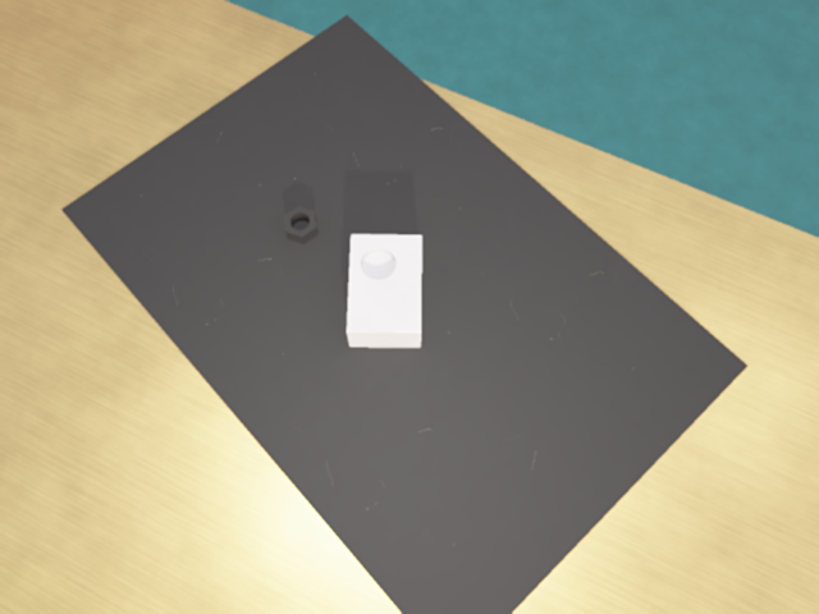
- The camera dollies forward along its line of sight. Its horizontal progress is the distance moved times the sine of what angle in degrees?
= 22
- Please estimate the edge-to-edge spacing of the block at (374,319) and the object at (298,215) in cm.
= 3.5
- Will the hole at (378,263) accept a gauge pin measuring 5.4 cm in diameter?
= no
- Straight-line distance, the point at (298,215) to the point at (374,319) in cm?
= 12.4
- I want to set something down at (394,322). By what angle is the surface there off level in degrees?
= 0
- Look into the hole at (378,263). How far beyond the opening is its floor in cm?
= 0.7
